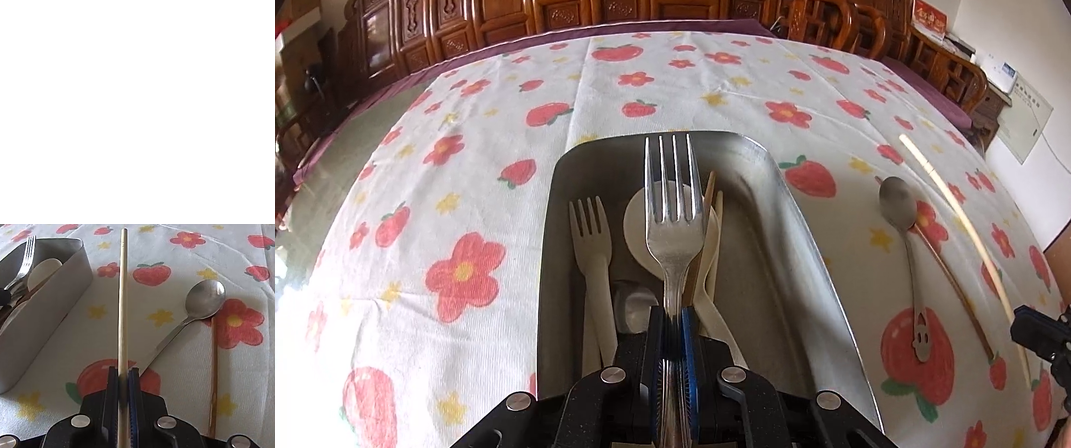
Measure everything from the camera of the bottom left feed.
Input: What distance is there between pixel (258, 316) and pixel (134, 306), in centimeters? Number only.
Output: 13.8
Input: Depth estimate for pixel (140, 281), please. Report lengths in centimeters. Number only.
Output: 29.3
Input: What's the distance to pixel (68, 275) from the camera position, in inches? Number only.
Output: 9.9
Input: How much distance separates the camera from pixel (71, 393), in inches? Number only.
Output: 7.9
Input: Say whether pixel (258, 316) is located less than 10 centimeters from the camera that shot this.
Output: No
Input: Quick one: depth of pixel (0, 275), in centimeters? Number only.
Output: 28.6
